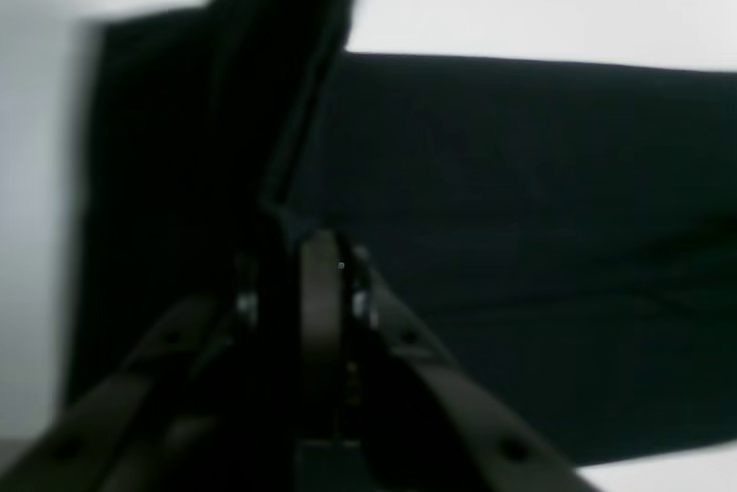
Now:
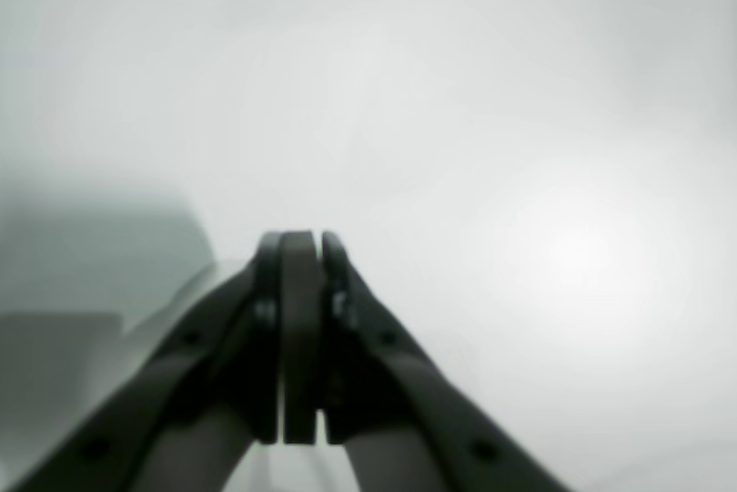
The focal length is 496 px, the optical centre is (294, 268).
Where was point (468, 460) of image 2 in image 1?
on the gripper
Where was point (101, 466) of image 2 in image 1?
on the gripper
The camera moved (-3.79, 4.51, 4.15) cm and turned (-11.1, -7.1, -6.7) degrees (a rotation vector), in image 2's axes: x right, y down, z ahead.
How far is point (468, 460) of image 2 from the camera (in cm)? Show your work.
Same point in image 1: it moves with the camera, so can't triangulate
Depth ~ 6.1 cm
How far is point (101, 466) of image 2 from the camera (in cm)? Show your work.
Same point in image 1: it moves with the camera, so can't triangulate
Depth ~ 6.0 cm
